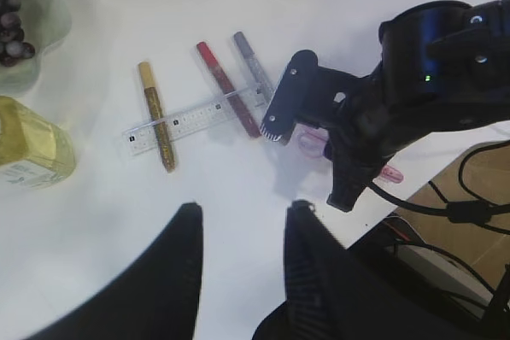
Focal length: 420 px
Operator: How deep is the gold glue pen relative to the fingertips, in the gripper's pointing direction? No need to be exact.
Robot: The gold glue pen: 34 cm.
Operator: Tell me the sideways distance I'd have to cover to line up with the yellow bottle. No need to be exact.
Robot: Something like 18 cm to the left.
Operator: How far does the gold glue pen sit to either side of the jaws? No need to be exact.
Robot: About 9 cm to the left, I think.
